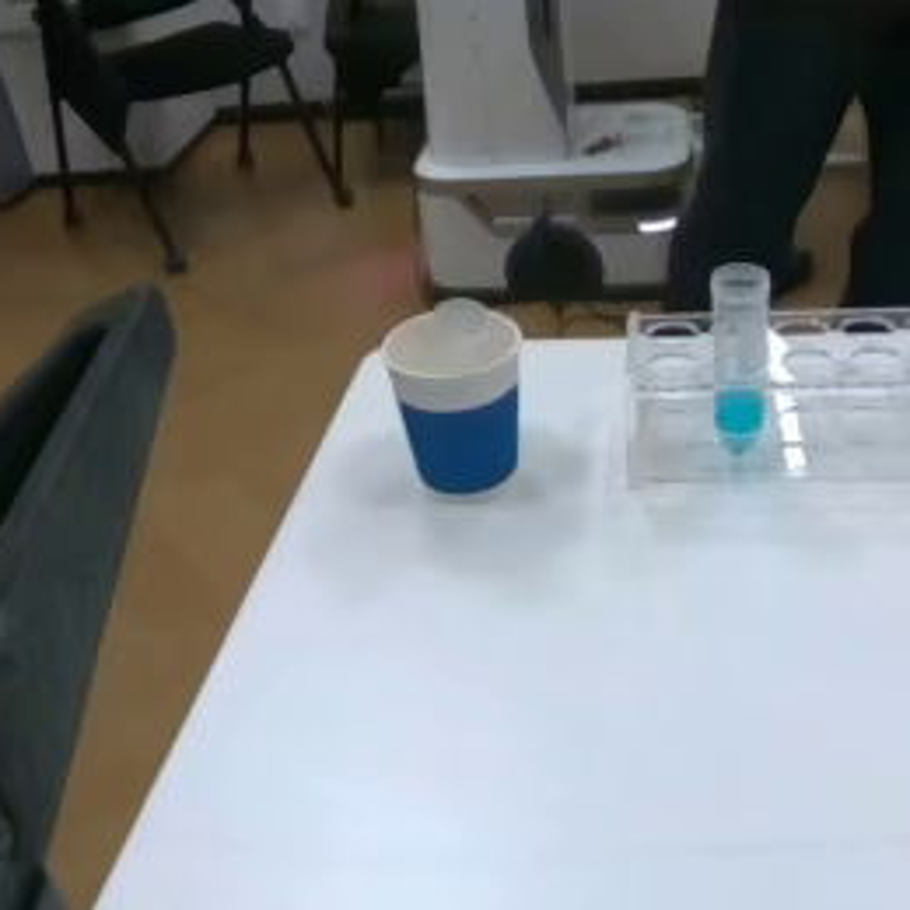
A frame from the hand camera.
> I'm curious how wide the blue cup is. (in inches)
2.6 inches
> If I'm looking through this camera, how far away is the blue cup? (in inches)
25.5 inches
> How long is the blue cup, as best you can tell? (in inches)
4.4 inches
